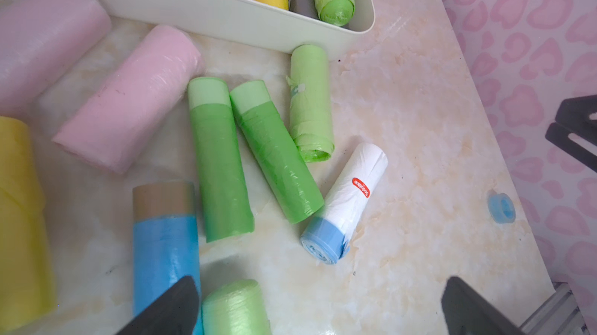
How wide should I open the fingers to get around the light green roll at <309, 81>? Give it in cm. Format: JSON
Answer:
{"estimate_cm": 4.7}
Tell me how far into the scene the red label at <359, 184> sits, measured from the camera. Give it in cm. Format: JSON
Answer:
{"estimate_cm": 29.0}
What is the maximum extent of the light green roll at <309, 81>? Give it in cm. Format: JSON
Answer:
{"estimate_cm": 13.7}
